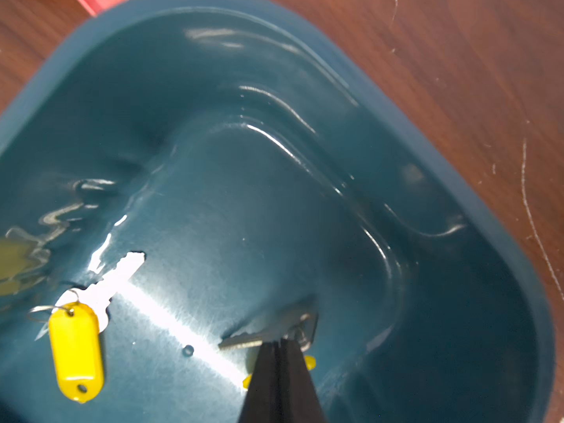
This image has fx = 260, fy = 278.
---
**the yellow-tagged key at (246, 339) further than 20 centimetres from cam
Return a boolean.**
false

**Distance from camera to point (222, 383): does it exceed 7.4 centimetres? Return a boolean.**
true

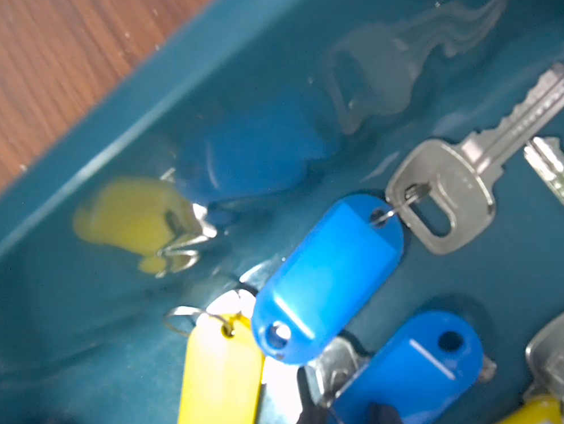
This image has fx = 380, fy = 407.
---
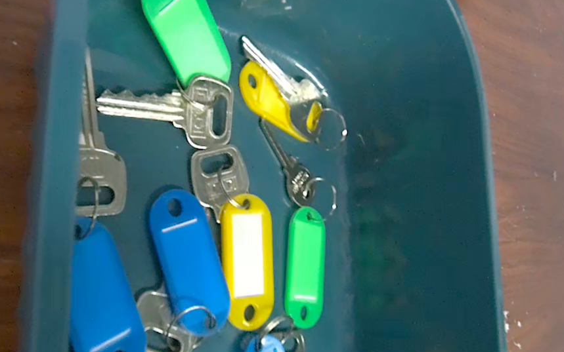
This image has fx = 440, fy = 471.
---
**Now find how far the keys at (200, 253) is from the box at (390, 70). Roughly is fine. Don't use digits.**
eleven centimetres

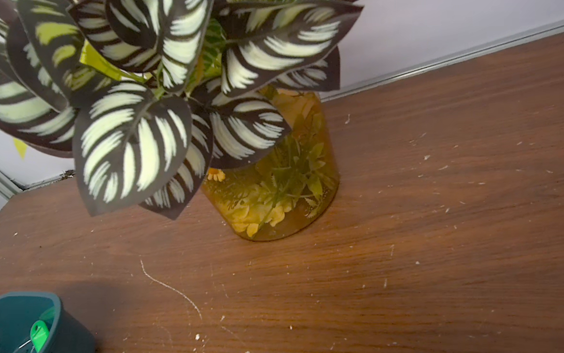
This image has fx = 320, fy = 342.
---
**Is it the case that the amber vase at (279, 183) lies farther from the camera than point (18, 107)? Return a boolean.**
true

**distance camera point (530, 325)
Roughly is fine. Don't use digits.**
twenty-two centimetres

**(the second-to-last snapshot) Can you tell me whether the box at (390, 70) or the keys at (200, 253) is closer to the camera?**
the keys

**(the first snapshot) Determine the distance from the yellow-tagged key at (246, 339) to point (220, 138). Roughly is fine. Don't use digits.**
nine centimetres

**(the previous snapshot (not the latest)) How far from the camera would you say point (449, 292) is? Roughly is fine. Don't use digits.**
eighteen centimetres

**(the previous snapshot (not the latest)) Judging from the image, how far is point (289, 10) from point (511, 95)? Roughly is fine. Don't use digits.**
thirty centimetres

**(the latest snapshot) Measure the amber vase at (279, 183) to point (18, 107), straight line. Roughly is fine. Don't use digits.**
twenty-one centimetres

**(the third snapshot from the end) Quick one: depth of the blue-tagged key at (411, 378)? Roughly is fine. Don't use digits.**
eight centimetres

